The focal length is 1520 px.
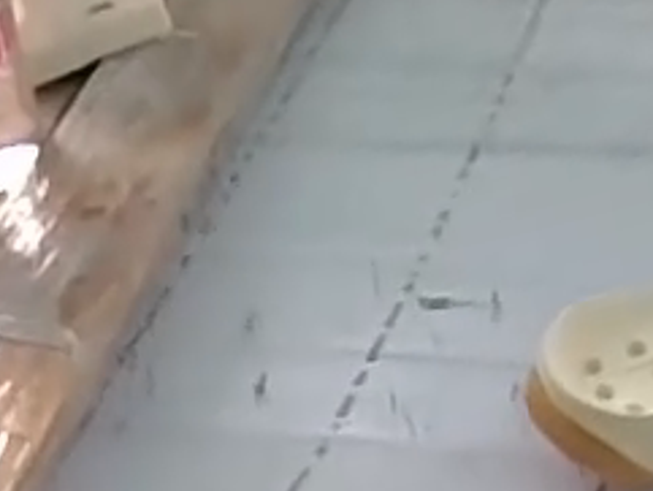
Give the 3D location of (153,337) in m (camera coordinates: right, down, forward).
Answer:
(-0.087, 0.046, 0.757)

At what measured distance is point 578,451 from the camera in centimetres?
62.1

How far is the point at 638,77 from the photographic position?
0.908m

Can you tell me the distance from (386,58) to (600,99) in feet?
0.459

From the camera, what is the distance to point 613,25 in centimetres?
95.8

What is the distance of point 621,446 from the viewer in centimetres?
61.3

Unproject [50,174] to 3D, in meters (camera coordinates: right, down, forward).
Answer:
(-0.143, -0.036, 0.785)

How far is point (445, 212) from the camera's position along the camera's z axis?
2.690ft

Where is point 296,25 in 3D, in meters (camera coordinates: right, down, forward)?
(-0.019, -0.137, 0.957)

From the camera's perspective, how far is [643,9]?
969 mm

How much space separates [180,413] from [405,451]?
0.110 metres

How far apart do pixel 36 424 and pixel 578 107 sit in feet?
1.319

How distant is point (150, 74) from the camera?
2.784 feet

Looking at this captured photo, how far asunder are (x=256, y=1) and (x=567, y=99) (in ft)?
0.628

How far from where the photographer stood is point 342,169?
33.67 inches

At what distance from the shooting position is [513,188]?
83.2 centimetres
